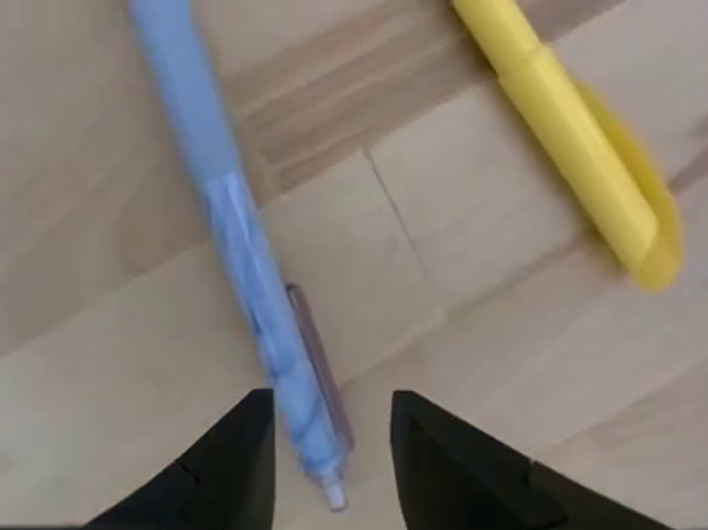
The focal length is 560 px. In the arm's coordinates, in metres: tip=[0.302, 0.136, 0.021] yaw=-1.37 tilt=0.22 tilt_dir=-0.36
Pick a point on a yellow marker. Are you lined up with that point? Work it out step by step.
Yellow marker: pixel (571, 141)
Going straight down, the gripper lands at: (310, 379)
Offset right in the image ~ 0.058 m
Offset up in the image ~ 0.054 m
Image right, in the arm's axes = (cos(yaw), sin(yaw)) = (cos(-1.37), sin(-1.37)) = (0.199, -0.980)
Image up, in the arm's axes = (-sin(yaw), cos(yaw)) = (0.980, 0.199)
Move = offset right * image right + offset up * image up = 0.058 * (0.199, -0.980) + 0.054 * (0.980, 0.199) = (0.064, -0.046) m
Target = tip + move = (0.302, 0.136) + (0.064, -0.046) = (0.366, 0.090) m
Distance to move = sqrt(0.064**2 + (-0.046)**2) = 0.079 m
Lined up (within 0.02 m)? 0.079 >= 0.02, so no
